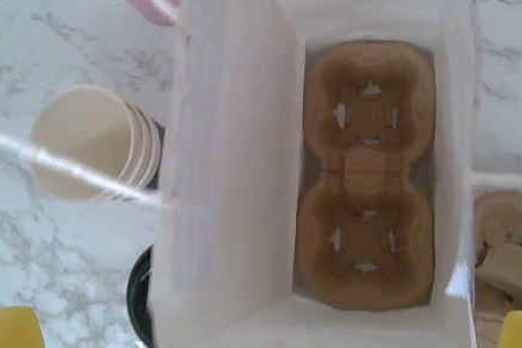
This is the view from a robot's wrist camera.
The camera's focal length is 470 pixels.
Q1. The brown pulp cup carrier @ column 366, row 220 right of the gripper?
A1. Yep.

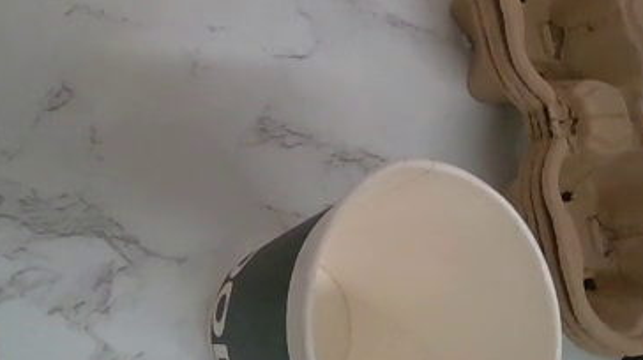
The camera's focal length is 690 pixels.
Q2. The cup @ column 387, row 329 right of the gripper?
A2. Yep.

